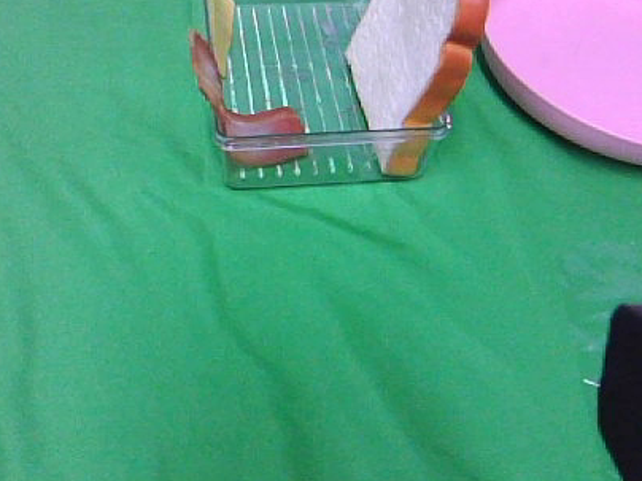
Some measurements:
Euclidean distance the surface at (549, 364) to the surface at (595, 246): 0.086 m
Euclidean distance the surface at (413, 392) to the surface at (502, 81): 0.231 m
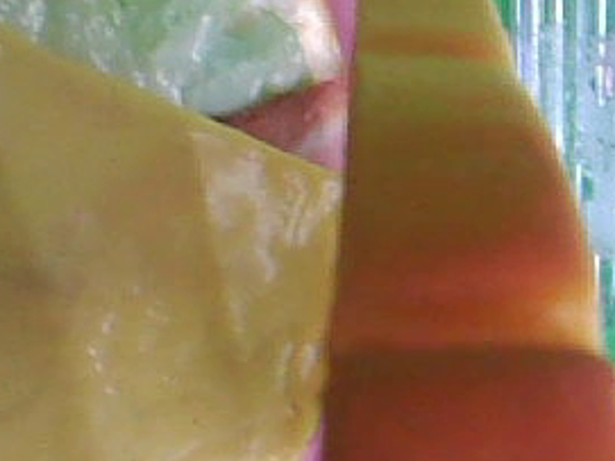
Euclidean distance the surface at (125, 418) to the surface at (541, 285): 0.139 m
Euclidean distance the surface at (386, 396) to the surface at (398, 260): 0.011 m
